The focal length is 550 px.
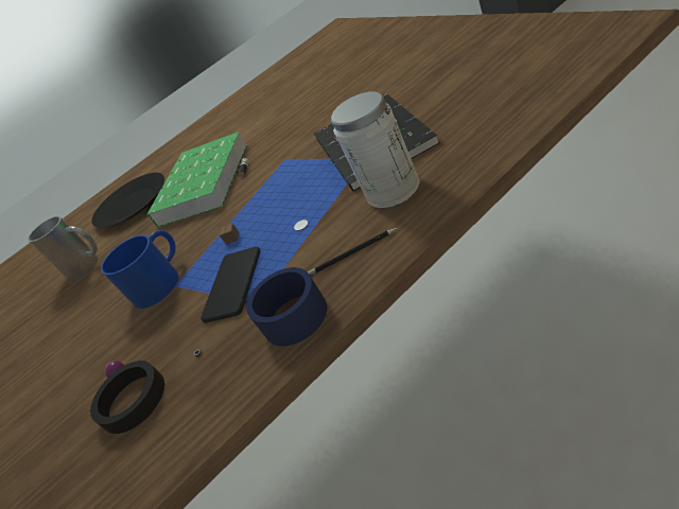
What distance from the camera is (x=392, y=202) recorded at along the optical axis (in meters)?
0.803

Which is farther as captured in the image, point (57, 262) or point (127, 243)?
point (57, 262)

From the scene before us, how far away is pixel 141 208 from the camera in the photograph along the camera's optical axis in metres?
1.149

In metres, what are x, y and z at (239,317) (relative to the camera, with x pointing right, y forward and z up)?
(-0.142, 0.776, -0.089)

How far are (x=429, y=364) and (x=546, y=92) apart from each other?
1063mm

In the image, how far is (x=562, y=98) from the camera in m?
0.839

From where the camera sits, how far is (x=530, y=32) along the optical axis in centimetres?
104.0

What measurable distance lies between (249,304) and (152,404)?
0.180m

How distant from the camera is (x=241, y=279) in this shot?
0.827m

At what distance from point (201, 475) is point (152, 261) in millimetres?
376

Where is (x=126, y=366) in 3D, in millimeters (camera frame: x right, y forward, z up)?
(-295, 761, -155)

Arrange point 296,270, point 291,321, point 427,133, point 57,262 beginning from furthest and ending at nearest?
point 57,262 → point 427,133 → point 296,270 → point 291,321

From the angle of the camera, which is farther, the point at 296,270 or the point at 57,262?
the point at 57,262

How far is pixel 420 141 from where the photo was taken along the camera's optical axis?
886 millimetres

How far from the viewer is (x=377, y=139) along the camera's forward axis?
0.740m

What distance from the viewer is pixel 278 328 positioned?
67.1cm

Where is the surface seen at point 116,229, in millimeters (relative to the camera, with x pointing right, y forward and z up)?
(-476, 1170, 53)

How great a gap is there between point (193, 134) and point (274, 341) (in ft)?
2.847

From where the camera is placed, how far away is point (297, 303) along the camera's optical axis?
668 millimetres

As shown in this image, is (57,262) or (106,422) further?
(57,262)

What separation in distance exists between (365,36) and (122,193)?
2.349ft

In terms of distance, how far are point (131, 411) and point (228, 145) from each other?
63.3cm

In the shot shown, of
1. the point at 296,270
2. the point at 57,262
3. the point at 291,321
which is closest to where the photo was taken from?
the point at 291,321
